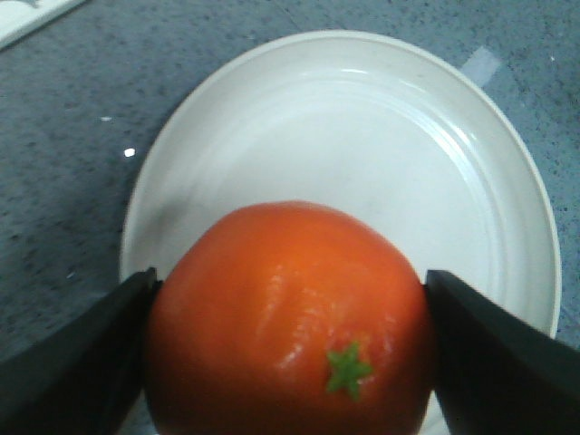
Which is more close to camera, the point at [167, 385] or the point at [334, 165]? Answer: point at [167, 385]
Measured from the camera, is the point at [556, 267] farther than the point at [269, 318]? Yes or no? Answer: yes
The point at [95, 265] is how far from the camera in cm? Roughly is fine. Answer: 18
